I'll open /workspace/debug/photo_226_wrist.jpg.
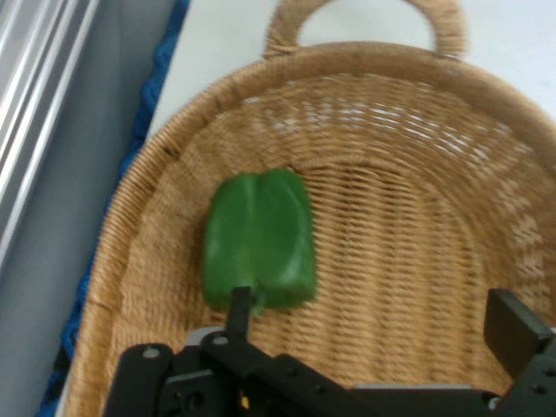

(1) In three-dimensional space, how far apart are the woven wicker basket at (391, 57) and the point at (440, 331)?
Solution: Measured in 3D, the distance from the woven wicker basket at (391, 57) to the point at (440, 331) is 16.3cm.
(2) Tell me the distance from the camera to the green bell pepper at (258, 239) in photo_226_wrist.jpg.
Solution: The picture puts the green bell pepper at (258, 239) in photo_226_wrist.jpg at a depth of 28.2cm.
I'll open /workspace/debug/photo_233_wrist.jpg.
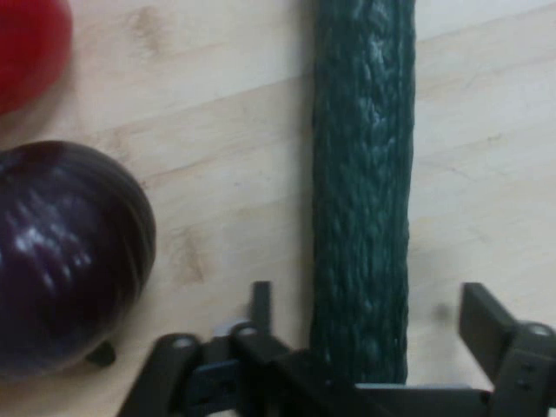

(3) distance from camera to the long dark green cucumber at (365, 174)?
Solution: The camera sees the long dark green cucumber at (365, 174) at a depth of 18.0cm.
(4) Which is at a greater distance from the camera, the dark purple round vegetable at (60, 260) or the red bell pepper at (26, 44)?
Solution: Of the pair the dark purple round vegetable at (60, 260) and the red bell pepper at (26, 44), the one farther out is the red bell pepper.
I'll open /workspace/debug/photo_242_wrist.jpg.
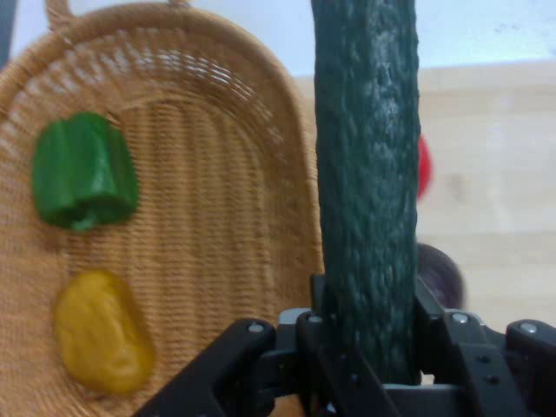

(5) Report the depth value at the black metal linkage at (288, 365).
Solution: The black metal linkage at (288, 365) sits 13.2cm from the camera.
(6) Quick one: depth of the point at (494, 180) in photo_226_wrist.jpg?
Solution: In camera coordinates, the point at (494, 180) in photo_226_wrist.jpg has a depth of 31.5cm.
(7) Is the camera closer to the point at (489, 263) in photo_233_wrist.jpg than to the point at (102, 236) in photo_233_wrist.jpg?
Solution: no
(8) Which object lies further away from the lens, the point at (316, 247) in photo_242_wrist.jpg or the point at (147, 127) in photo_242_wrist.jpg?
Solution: Comparing how far the point at (316, 247) in photo_242_wrist.jpg and the point at (147, 127) in photo_242_wrist.jpg are from the camera, the farther is the point at (147, 127) in photo_242_wrist.jpg.
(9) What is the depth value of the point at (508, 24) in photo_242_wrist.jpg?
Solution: The depth of the point at (508, 24) in photo_242_wrist.jpg is 43.8cm.
